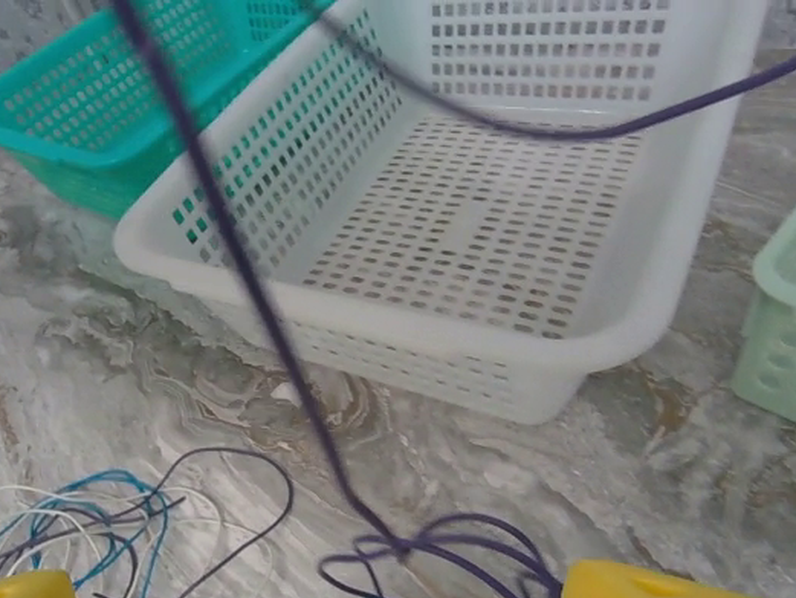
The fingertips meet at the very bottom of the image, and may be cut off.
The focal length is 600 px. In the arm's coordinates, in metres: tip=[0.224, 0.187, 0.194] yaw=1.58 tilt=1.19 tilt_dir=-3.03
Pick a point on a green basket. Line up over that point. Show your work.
Green basket: at (766, 375)
Where the gripper would land: below the picture
Error right in the picture: about 0.165 m
Error up in the picture: about 0.131 m
Picture right, in the arm's axes = (cos(yaw), sin(yaw)) = (cos(1.58), sin(1.58)) = (-0.009, 1.000)
Picture up, in the arm's axes = (-sin(yaw), cos(yaw)) = (-1.000, -0.009)
Move = error right * picture right + error up * picture up = 0.165 * (-0.009, 1.000) + 0.131 * (-1.000, -0.009) = (-0.132, 0.164) m
Target = tip + move = (0.224, 0.187) + (-0.132, 0.164) = (0.092, 0.351) m
Length of the move = sqrt((-0.132)^2 + 0.164^2) = 0.211 m
Lined up before the move (within 0.02 m)? 0.211 >= 0.02, so no
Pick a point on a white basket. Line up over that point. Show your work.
White basket: at (451, 260)
Where the gripper would land: below the picture
Error right in the picture: about 0.049 m
Error up in the picture: about 0.267 m
Picture right, in the arm's axes = (cos(yaw), sin(yaw)) = (cos(1.58), sin(1.58)) = (-0.009, 1.000)
Picture up, in the arm's axes = (-sin(yaw), cos(yaw)) = (-1.000, -0.009)
Move = error right * picture right + error up * picture up = 0.049 * (-0.009, 1.000) + 0.267 * (-1.000, -0.009) = (-0.267, 0.047) m
Target = tip + move = (0.224, 0.187) + (-0.267, 0.047) = (-0.043, 0.234) m
Length of the move = sqrt((-0.267)^2 + 0.047^2) = 0.271 m
Lined up before the move (within 0.02 m)? 0.271 >= 0.02, so no
